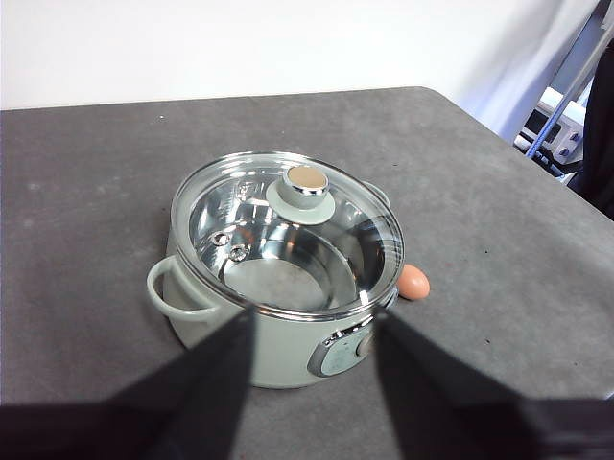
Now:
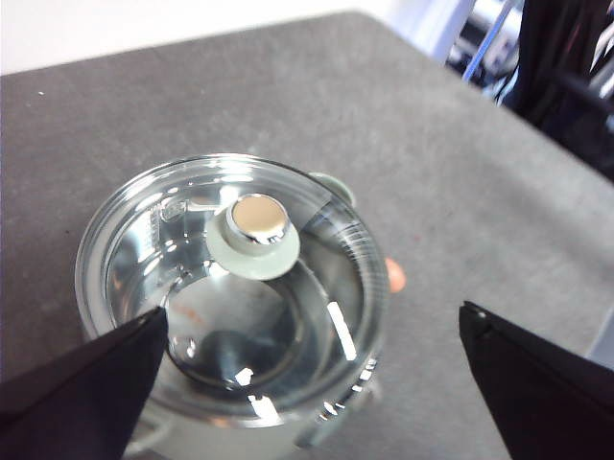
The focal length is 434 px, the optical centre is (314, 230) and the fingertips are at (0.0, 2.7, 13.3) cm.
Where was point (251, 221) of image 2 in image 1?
[300, 180]
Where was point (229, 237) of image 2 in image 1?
[283, 192]
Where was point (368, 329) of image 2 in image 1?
[381, 286]
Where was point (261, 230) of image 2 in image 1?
[306, 186]
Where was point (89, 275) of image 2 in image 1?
[183, 208]
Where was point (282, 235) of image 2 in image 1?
[321, 193]
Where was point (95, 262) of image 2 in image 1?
[188, 199]
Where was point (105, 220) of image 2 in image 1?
[200, 177]
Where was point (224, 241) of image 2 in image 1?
[280, 197]
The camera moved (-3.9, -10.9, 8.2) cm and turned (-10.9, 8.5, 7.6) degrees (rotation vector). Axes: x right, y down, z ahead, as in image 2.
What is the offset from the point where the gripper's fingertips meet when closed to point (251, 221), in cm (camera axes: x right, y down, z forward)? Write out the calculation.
Match in image 1: (300, 180)
Lens distortion: small
Corrected for the turn = (300, 180) rotated by (10.9, -8.5, -7.6) degrees = (220, 99)
Shift in y = 99 - 221 = -122 px
Pixels from centre = 99 - 230 = -131 px
Depth = (focal length * move down - pixels from centre * move ahead) / shift = (434 * (-10.9) - (-131) * 8.2) / (-122) = (-4730.6 - (-1074.2)) / (-122) = -3656.4 / (-122) = 30.0 cm
Right of the camera = (x - centre x) * depth / focal length = (251 - 314) * 30.0 / 434 = -4.4 cm
Down from the camera = (y - centre y) * depth / focal length = (221 - 230) * 30.0 / 434 = -0.6 cm
From the fingertips = (right, down, depth) - fingertips = (-4.4, -0.6, 30.0) - (0.0, 2.7, 13.3) = (-4.4, -3.3, 16.7) cm
Would closing now pinch that exact spot? no
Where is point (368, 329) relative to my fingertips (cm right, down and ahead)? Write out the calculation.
Match in image 1: (381, 286)
Lens distortion: small
Corrected for the turn = (381, 286) rotated by (10.9, -8.5, -7.6) degrees = (317, 198)
Shift in y = 198 - 329 = -131 px
Pixels from centre = 198 - 230 = -32 px
Depth = (focal length * move down - pixels from centre * move ahead) / shift = (434 * (-10.9) - (-32) * 8.2) / (-131) = (-4730.6 - (-262.4)) / (-131) = -4468.2 / (-131) = 34.1 cm
Right of the camera = (x - centre x) * depth / focal length = (368 - 314) * 34.1 / 434 = 4.2 cm
Down from the camera = (y - centre y) * depth / focal length = (329 - 230) * 34.1 / 434 = 7.8 cm
From the fingertips = (right, down, depth) - fingertips = (4.2, 7.8, 34.1) - (0.0, 2.7, 13.3) = (4.2, 5.1, 20.8) cm
Would closing now pinch that exact spot? no
